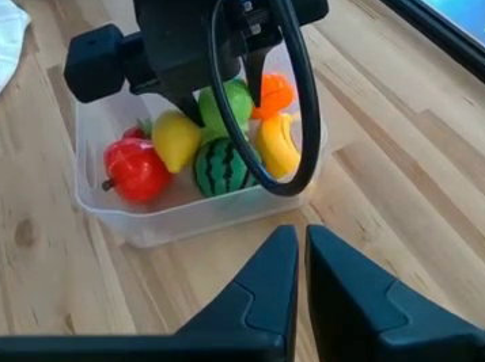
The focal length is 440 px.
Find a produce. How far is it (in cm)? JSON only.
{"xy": [175, 130], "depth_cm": 37.4}
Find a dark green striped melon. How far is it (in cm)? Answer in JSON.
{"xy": [223, 175], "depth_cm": 36.5}
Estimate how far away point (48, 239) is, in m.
0.40
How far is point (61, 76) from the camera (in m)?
0.54
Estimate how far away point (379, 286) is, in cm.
7.3
